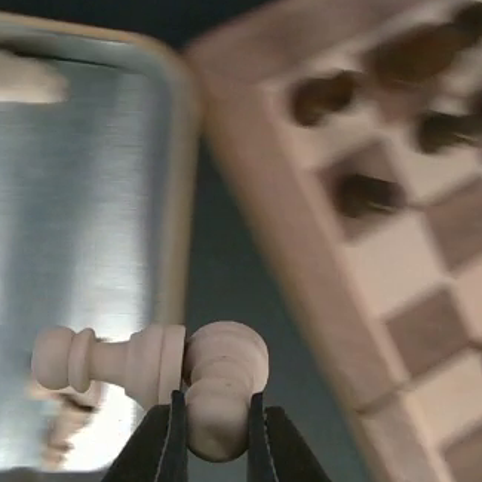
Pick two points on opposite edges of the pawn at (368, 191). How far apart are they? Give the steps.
Real size ≈ 1.3 cm
Edges: (368, 177), (368, 214)
Size in the image = 214 − 177 = 37 px
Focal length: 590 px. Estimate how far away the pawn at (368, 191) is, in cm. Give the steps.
Depth = focal length × real size / size in the image = 590 × 1.3 / 37 = 20.7 cm
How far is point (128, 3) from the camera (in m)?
0.21
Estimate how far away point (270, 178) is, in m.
0.20
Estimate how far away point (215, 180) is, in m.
0.22
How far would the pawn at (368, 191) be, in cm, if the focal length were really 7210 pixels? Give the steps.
Depth = focal length × real size / size in the image = 7210 × 1.3 / 37 = 253.3 cm
